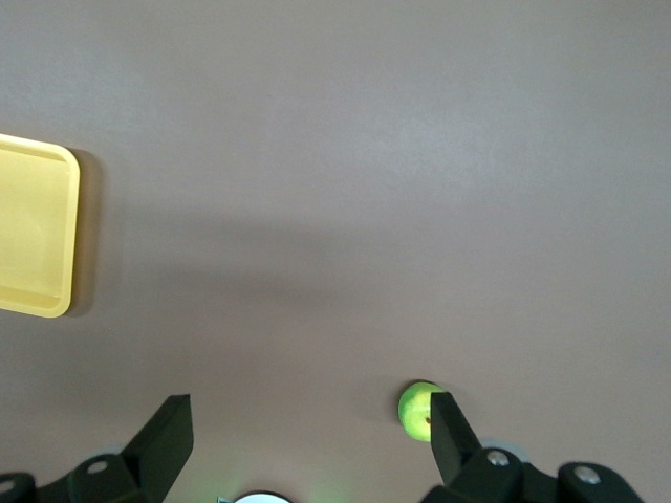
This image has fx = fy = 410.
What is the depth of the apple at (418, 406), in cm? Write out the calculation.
Actual size: about 8.1 cm
Opposite edges: (410, 436), (425, 381)
Size in pixels = sqrt((425 - 410)^2 + (436 - 381)^2) = 57 px
Depth = focal length * actual size / size in pixels = 410 * 8.1 / 57 = 58.3 cm
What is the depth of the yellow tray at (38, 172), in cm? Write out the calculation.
Actual size: about 26.2 cm
Opposite edges: (39, 141), (39, 315)
Size in pixels = 315 - 141 = 174 px
Depth = focal length * actual size / size in pixels = 410 * 26.2 / 174 = 61.7 cm
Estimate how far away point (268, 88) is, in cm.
56.8
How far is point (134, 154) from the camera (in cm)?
59.7
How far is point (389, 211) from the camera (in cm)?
58.9
